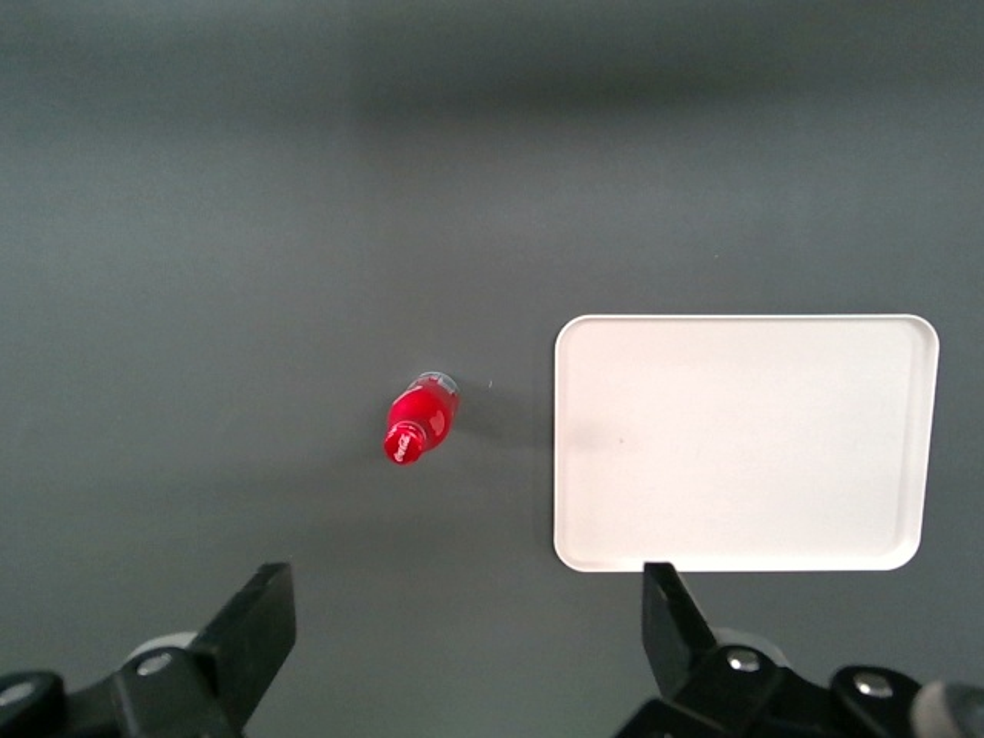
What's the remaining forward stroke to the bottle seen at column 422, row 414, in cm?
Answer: approximately 30.5 centimetres
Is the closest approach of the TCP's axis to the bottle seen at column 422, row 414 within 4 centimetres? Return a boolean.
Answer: false
